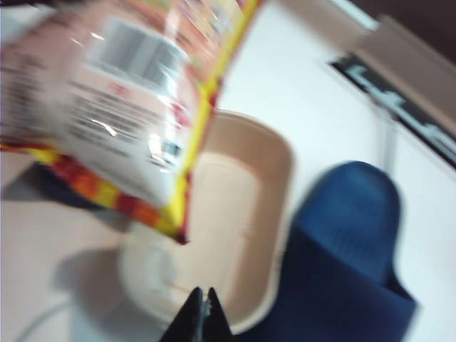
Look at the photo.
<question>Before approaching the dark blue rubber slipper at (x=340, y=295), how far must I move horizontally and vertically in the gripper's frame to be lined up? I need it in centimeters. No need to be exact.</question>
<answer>right: 8cm and down: 10cm</answer>
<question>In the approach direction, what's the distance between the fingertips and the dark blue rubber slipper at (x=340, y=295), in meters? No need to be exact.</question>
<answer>0.08m</answer>
